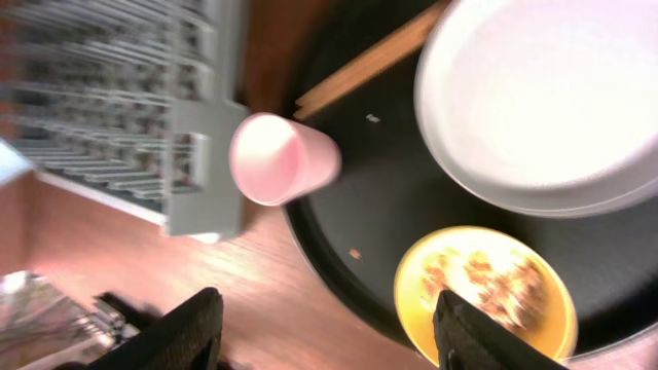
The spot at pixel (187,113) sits 34 cm from the camera.
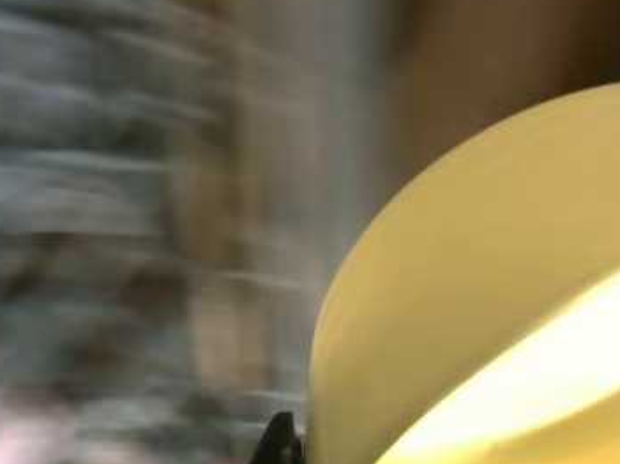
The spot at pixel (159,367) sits 25 cm from the camera.
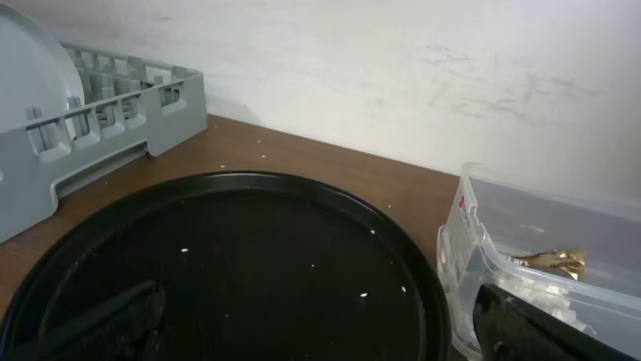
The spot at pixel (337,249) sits 37 cm from the camera.
